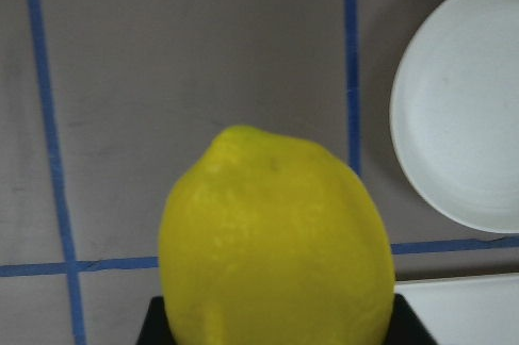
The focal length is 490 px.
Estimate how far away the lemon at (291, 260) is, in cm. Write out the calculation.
Physical span ≈ 6.4 cm
Edge pixels: (159, 260), (391, 260)
Apparent span = 391 - 159 = 232 px
Distance = focal length × physical span / apparent span = 490 × 6.4 / 232 = 13.5 cm
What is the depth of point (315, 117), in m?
0.392
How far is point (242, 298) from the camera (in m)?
0.124
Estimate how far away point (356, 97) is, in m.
0.389
